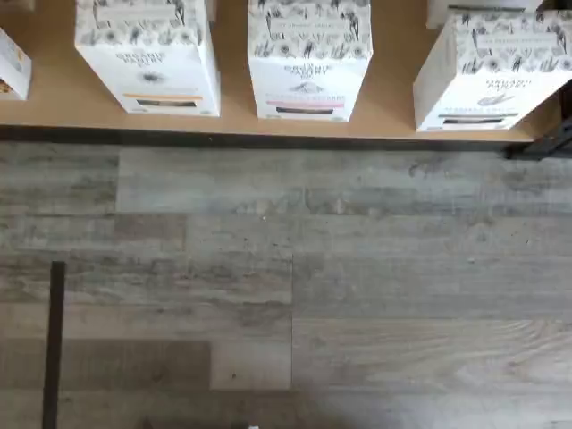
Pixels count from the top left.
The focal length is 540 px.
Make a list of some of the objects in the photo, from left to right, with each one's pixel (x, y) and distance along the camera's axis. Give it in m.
1. white patterned box: [15, 66]; 0.673 m
2. white patterned box: [155, 56]; 0.547 m
3. white patterned box: [308, 60]; 0.528 m
4. white patterned box: [483, 71]; 0.524 m

